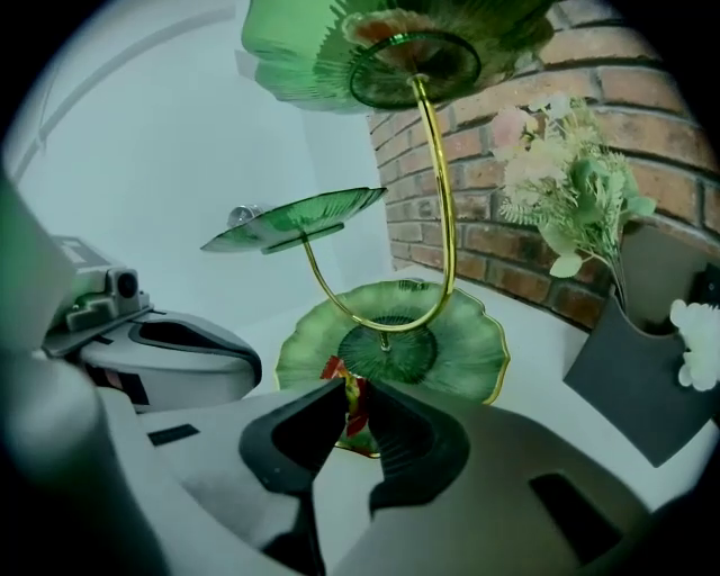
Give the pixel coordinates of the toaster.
I can't find the toaster in this picture.
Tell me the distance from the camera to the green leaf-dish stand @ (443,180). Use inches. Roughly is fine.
3 inches
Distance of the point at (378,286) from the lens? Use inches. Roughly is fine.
11 inches
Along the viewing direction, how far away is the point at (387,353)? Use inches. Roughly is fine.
8 inches
